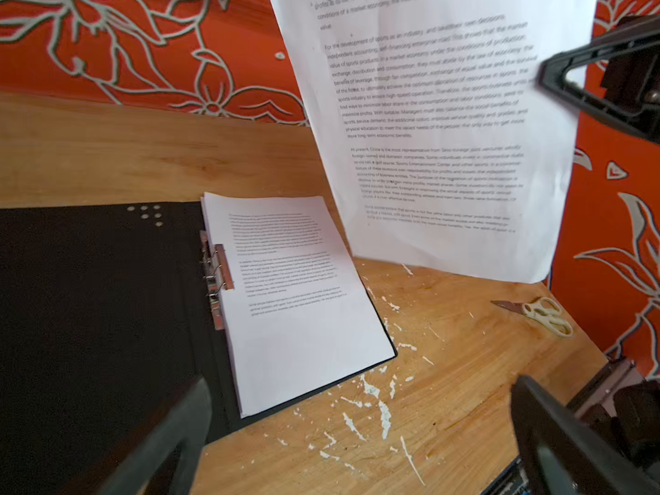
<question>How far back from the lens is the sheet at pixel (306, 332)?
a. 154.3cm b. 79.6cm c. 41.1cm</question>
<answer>c. 41.1cm</answer>
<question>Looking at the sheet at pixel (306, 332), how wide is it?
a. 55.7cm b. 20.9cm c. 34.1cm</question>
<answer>b. 20.9cm</answer>
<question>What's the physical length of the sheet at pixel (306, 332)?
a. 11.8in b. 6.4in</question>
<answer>a. 11.8in</answer>
